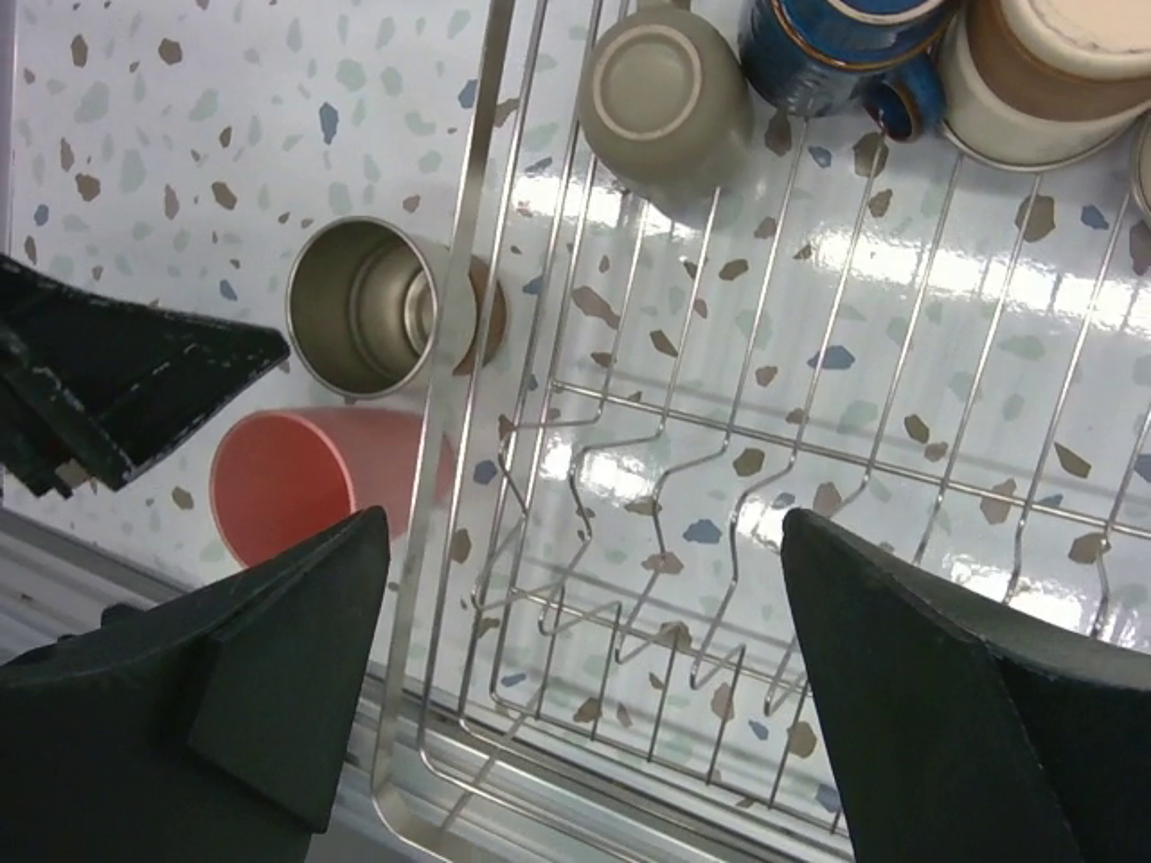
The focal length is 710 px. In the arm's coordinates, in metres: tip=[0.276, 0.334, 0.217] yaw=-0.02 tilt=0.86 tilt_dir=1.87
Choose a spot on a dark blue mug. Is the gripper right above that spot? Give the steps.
Dark blue mug: at (828, 45)
Going straight down, the gripper lands at: (734, 450)
Error right in the picture ≈ 0.043 m
Error up in the picture ≈ 0.137 m
Picture right, in the arm's axes = (cos(yaw), sin(yaw)) = (cos(-0.02), sin(-0.02)) = (1.000, -0.020)
Picture up, in the arm's axes = (-sin(yaw), cos(yaw)) = (0.020, 1.000)
Move = error right × picture right + error up × picture up = 0.043 × (1.000, -0.020) + 0.137 × (0.020, 1.000) = (0.046, 0.136) m
Goal = tip + move = (0.276, 0.334) + (0.046, 0.136) = (0.322, 0.470) m
Distance to move = √(0.046² + 0.136²) = 0.144 m
Lined up (within 0.02 m)? 0.144 ≥ 0.02, so no
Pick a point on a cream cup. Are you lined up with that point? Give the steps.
Cream cup: at (1043, 72)
Going straight down, the gripper lands at: (734, 450)
Error right in the picture ≈ 0.102 m
Error up in the picture ≈ 0.118 m
Picture right, in the arm's axes = (cos(yaw), sin(yaw)) = (cos(-0.02), sin(-0.02)) = (1.000, -0.020)
Picture up, in the arm's axes = (-sin(yaw), cos(yaw)) = (0.020, 1.000)
Move = error right × picture right + error up × picture up = 0.102 × (1.000, -0.020) + 0.118 × (0.020, 1.000) = (0.104, 0.116) m
Goal = tip + move = (0.276, 0.334) + (0.104, 0.116) = (0.380, 0.450) m
Distance to move = √(0.104² + 0.116²) = 0.156 m
Lined up (within 0.02 m)? 0.156 ≥ 0.02, so no
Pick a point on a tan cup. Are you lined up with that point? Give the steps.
Tan cup: at (666, 99)
Going straight down, the gripper lands at: (734, 450)
Error right in the picture ≈ -0.012 m
Error up in the picture ≈ 0.132 m
Picture right, in the arm's axes = (cos(yaw), sin(yaw)) = (cos(-0.02), sin(-0.02)) = (1.000, -0.020)
Picture up, in the arm's axes = (-sin(yaw), cos(yaw)) = (0.020, 1.000)
Move = error right × picture right + error up × picture up = -0.012 × (1.000, -0.020) + 0.132 × (0.020, 1.000) = (-0.009, 0.132) m
Goal = tip + move = (0.276, 0.334) + (-0.009, 0.132) = (0.267, 0.466) m
Distance to move = √((-0.009)² + 0.132²) = 0.132 m
Lined up (within 0.02 m)? 0.132 ≥ 0.02, so no
